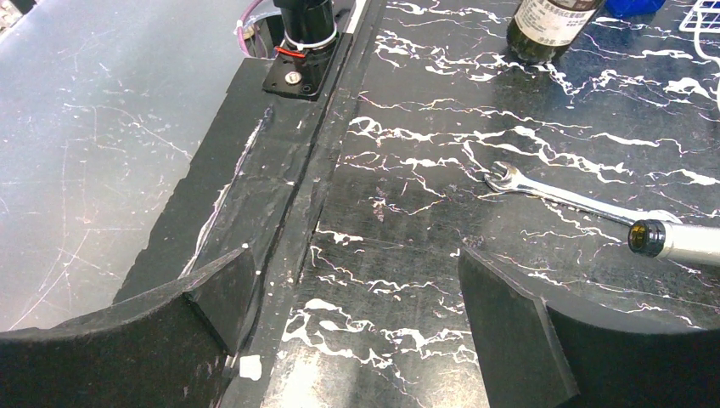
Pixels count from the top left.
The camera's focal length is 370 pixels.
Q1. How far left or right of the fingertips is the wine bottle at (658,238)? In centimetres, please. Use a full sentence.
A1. The side offset from the fingertips to the wine bottle at (658,238) works out to 21.8 centimetres to the right.

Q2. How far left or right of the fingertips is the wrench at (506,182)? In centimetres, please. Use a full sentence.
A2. The side offset from the fingertips to the wrench at (506,182) works out to 14.4 centimetres to the right.

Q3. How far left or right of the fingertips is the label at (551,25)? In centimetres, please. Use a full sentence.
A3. The side offset from the fingertips to the label at (551,25) works out to 20.3 centimetres to the right.

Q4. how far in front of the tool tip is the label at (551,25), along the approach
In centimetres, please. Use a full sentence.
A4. Projected onto the approach axis, the distance from the fingertips to the label at (551,25) comes to 30.3 centimetres.

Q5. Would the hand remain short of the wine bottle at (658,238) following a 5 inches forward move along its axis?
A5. No.

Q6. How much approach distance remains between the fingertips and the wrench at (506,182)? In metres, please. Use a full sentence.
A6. Along the gripper's pointing direction, the wrench at (506,182) lies ahead of the fingertips by 0.162 metres.

